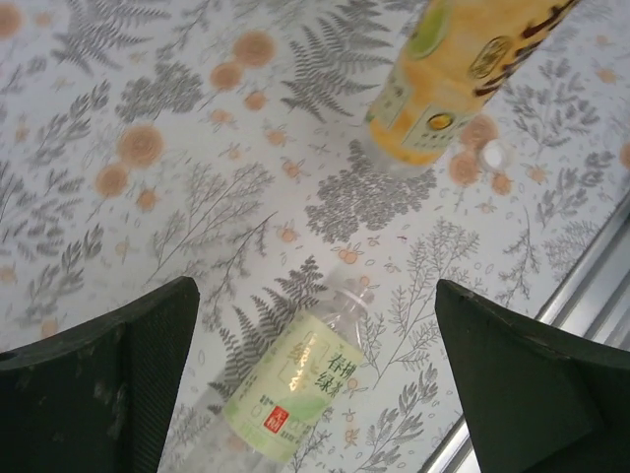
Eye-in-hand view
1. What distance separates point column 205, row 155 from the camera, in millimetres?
about 363 millimetres
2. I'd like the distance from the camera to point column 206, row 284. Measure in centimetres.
about 34.2 centimetres
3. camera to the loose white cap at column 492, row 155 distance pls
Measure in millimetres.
about 365 millimetres
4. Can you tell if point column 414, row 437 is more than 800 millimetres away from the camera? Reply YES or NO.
NO
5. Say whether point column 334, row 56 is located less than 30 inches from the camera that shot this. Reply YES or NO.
YES
